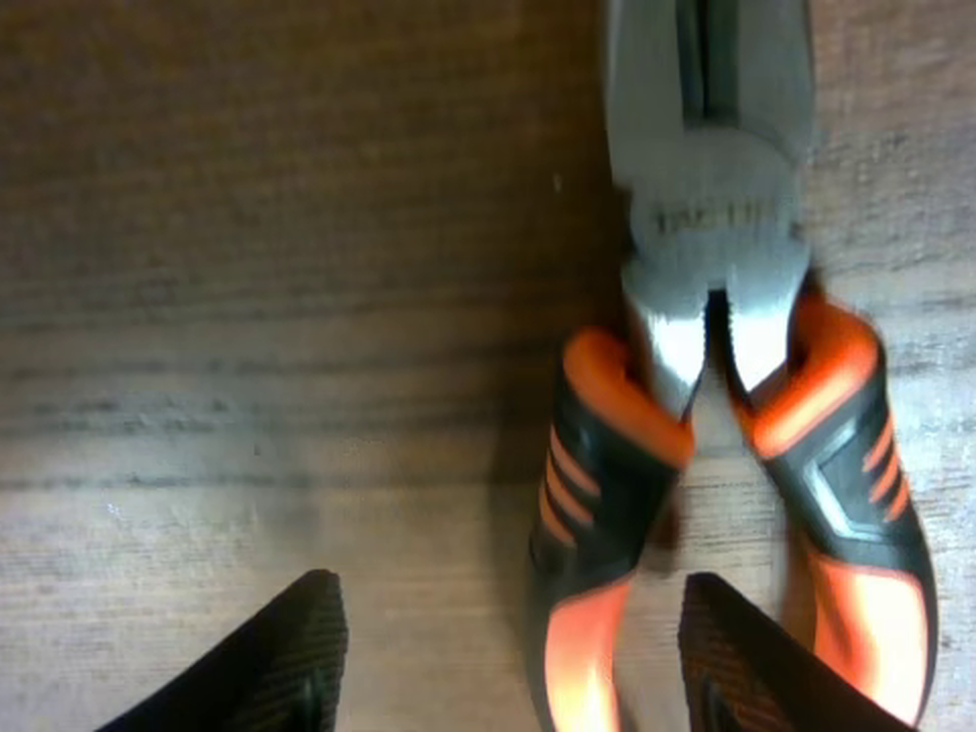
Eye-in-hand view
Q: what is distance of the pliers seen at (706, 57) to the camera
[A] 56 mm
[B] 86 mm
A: A
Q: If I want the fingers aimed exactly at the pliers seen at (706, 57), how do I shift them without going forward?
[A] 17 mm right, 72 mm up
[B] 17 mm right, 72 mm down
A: A
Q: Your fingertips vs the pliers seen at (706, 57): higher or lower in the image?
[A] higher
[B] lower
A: B
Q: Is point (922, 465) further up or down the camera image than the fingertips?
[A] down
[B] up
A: B
